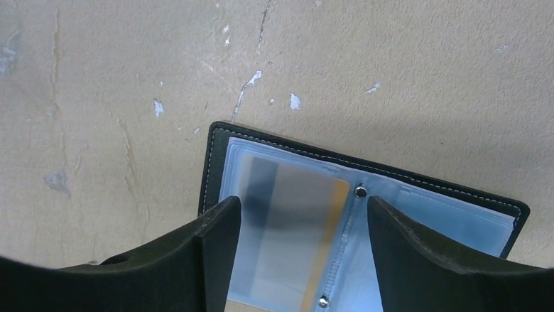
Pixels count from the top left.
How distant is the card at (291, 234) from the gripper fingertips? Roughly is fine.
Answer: 0.03 m
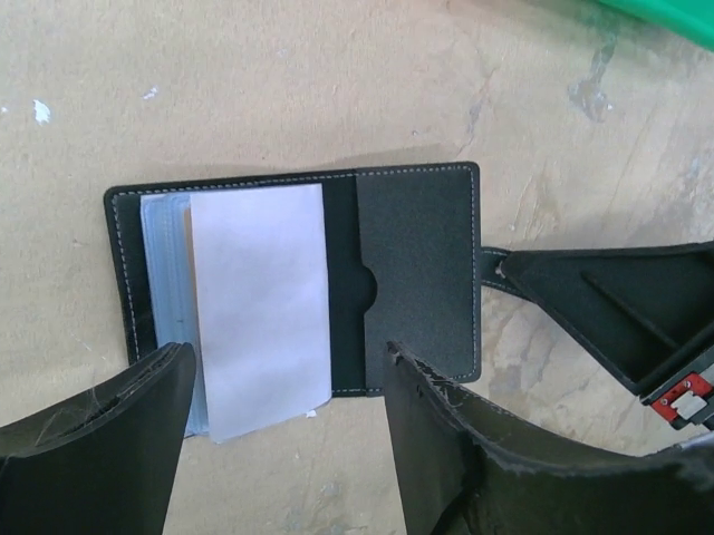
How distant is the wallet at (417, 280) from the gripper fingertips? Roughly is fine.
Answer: 0.09 m
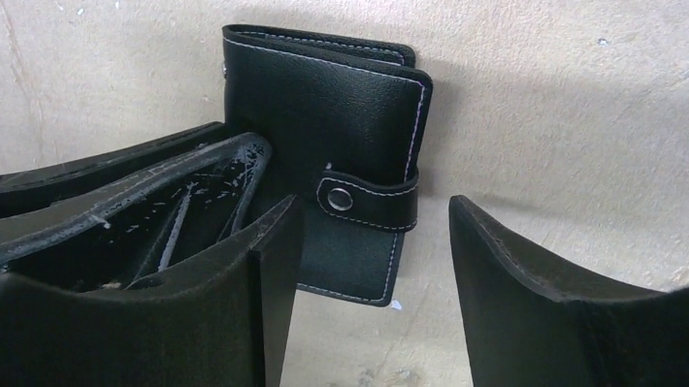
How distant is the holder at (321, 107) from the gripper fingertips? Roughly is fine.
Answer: 0.04 m
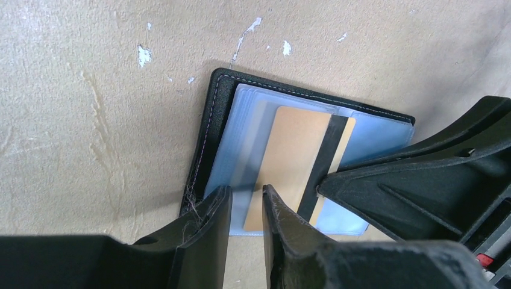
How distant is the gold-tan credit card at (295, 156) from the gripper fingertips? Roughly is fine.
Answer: 0.04 m
